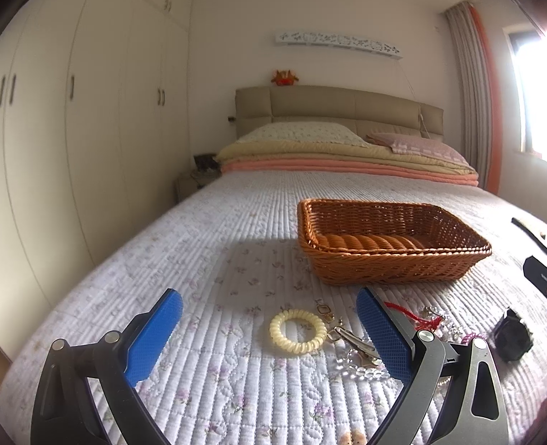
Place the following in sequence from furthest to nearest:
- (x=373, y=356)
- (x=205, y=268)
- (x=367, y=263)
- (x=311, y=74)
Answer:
1. (x=311, y=74)
2. (x=205, y=268)
3. (x=367, y=263)
4. (x=373, y=356)

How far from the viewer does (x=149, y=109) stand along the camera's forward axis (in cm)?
123.5

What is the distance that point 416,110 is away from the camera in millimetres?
1477

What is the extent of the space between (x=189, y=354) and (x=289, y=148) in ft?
3.677

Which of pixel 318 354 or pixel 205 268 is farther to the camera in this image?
pixel 205 268

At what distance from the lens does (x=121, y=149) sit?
1.030 meters

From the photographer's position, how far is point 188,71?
1.641m

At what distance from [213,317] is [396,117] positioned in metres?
1.977

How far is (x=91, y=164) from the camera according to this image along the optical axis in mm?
808

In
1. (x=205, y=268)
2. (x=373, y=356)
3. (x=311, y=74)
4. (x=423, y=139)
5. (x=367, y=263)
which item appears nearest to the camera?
(x=373, y=356)

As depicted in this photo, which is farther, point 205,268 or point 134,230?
point 134,230

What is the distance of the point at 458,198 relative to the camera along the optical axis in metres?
0.710

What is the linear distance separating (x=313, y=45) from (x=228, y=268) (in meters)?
2.058

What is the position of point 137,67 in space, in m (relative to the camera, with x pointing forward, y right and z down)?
(0.986, -0.889, -1.036)

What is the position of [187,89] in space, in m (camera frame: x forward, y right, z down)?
(1.712, -0.800, -1.261)

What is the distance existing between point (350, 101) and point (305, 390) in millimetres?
1871

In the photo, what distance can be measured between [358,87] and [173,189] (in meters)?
1.828

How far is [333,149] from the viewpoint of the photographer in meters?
1.132

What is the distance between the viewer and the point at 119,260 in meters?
0.311

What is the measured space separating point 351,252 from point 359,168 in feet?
3.445

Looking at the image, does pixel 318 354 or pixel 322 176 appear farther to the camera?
pixel 322 176

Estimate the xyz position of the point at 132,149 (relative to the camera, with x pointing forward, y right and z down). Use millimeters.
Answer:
(1136, -883, -469)

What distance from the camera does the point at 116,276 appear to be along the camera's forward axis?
0.878 feet
